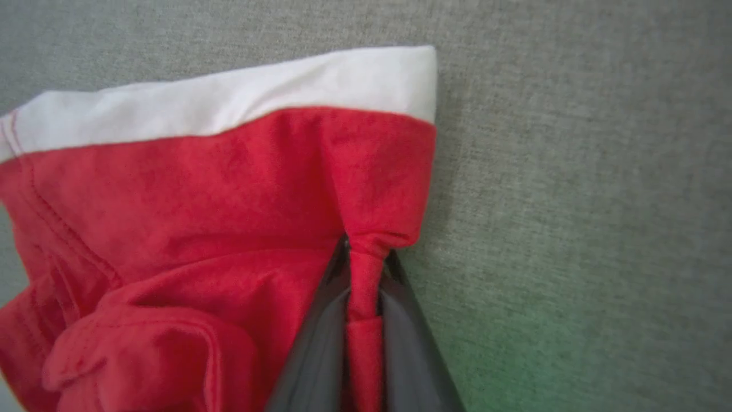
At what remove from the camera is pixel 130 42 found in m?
0.14

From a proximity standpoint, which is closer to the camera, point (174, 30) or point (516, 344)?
point (516, 344)

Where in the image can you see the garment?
[199,229]

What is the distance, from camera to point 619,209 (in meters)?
0.08

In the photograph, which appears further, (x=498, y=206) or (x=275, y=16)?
(x=275, y=16)

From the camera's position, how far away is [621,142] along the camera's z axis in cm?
8.3

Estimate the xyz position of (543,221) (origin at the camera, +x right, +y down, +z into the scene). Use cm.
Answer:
(5.6, 0.5, 8.7)

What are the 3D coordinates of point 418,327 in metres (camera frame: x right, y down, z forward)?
(0.012, 0.028, 0.063)

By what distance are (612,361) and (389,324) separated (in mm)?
72

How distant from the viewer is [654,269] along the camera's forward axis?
0.08 meters

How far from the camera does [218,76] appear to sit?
0.367 ft

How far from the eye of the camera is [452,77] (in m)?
0.10

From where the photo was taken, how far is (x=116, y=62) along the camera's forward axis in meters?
0.14

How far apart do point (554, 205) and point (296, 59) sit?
10.6 centimetres

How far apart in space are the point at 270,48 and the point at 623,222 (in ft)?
0.45

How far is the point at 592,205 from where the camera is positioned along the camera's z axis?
84 mm

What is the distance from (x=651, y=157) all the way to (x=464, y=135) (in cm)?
5.5

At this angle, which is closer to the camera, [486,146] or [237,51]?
[486,146]
